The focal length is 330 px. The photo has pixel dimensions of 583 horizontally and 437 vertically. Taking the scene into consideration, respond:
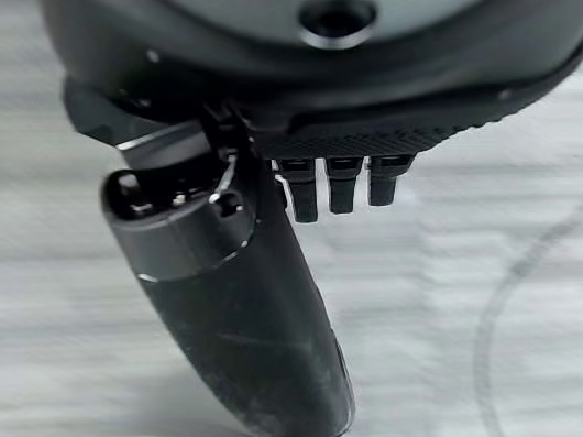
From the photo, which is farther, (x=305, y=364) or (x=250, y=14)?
(x=305, y=364)

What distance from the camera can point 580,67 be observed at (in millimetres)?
588

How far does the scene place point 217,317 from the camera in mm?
74

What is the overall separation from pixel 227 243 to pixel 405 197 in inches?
21.37

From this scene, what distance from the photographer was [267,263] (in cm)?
7.2

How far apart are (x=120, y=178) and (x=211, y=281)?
2.6cm

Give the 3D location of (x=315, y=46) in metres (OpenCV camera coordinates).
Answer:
(0.003, -0.021, 0.043)

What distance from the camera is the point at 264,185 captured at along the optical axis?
6.9 centimetres

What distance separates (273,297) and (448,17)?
59 mm

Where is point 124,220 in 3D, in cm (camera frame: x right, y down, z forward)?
(-3.0, 0.1, 6.2)

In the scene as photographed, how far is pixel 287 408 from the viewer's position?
9.7 cm

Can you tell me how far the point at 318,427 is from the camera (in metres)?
0.105

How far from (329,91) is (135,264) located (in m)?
0.050

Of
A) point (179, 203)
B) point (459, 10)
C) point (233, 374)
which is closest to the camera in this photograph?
point (459, 10)

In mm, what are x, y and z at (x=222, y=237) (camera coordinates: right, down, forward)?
(-13, 4, 64)

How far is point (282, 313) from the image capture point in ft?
0.257

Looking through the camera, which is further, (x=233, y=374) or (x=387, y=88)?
(x=233, y=374)

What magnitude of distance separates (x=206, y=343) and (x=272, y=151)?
0.048 m

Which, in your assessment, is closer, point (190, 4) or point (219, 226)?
point (190, 4)

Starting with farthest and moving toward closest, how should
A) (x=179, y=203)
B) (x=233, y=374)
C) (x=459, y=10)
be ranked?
(x=233, y=374), (x=179, y=203), (x=459, y=10)

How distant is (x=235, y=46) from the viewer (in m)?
0.043

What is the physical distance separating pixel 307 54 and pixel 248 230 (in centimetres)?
3.4

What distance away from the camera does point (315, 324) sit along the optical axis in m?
0.088
